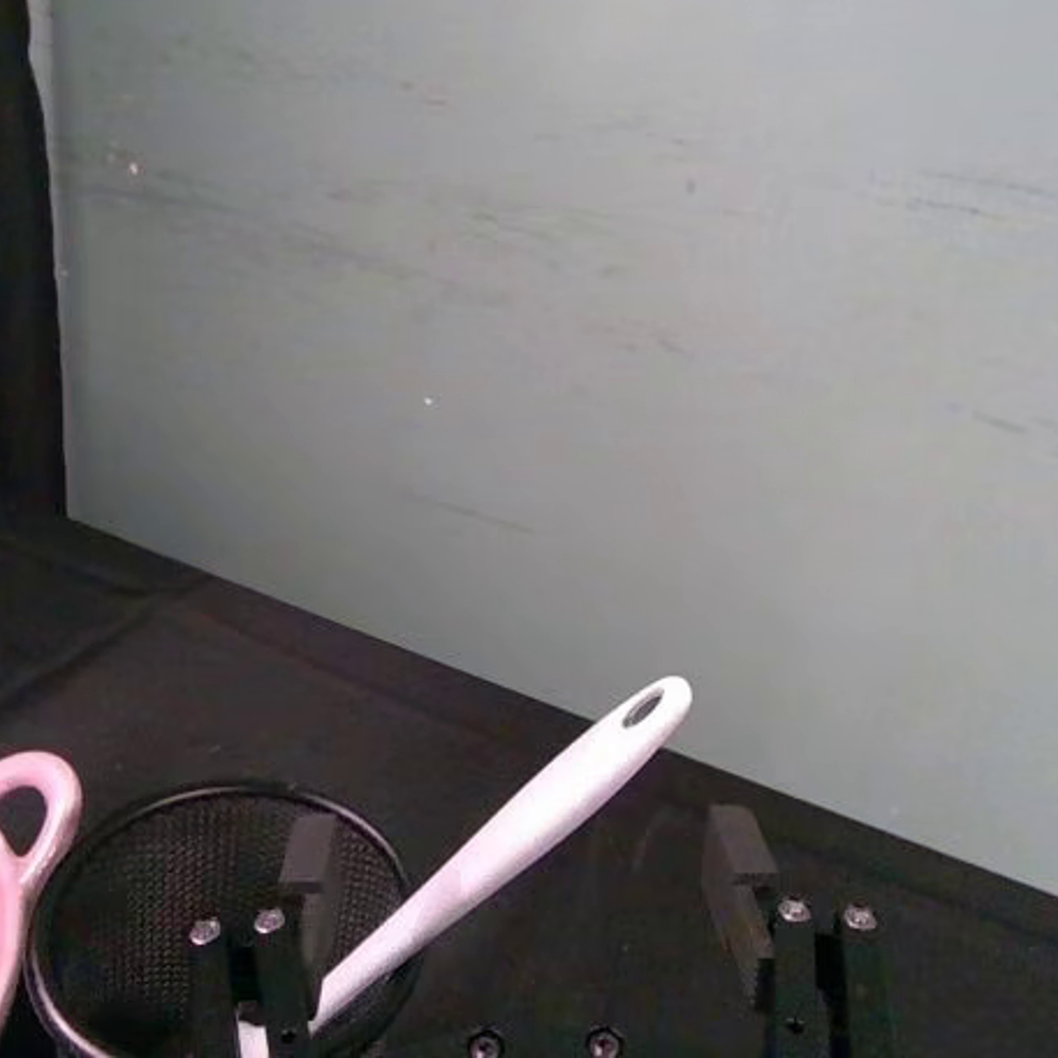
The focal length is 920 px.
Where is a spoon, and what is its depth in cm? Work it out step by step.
Location: (519, 829)
Edge pixels: (478, 833), (517, 876)
Size in the image = sqrt((517 - 478)^2 + (876 - 833)^2) = 58 px
Real size ≈ 1.3 cm
Depth = focal length * real size / size in the image = 920 * 1.3 / 58 = 20.6 cm
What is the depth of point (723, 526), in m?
0.728
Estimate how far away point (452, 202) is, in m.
0.730
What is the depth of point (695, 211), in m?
0.660
